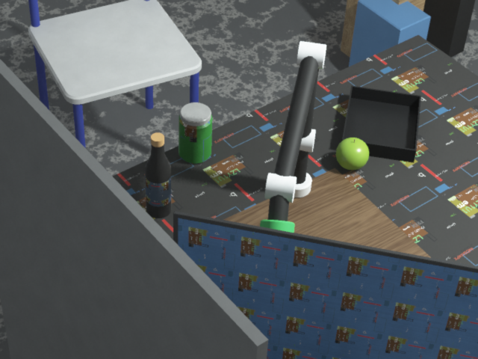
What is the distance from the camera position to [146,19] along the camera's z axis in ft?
11.08

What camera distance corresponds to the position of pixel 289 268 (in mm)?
1914

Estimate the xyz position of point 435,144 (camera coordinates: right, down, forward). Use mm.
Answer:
(512, -90, 2741)

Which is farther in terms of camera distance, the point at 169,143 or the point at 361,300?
the point at 169,143

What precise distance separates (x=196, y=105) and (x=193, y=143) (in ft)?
0.30

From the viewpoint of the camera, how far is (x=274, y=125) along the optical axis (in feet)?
9.09

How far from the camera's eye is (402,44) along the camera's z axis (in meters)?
3.06

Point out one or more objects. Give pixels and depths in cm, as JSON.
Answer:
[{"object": "jar", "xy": [195, 132], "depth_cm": 257.3}, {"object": "tray", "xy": [384, 122], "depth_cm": 279.4}]

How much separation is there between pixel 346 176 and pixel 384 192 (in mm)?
105

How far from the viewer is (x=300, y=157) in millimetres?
2500

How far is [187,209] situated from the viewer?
8.304ft

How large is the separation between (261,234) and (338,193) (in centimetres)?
75.6

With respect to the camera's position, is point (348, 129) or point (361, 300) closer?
point (361, 300)

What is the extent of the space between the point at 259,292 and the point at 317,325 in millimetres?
133

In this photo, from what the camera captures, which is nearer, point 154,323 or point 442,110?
point 154,323

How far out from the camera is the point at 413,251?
2.46 m

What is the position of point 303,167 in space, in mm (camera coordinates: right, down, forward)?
(155, -30, 2525)

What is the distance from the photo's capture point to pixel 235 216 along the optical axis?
2.52m
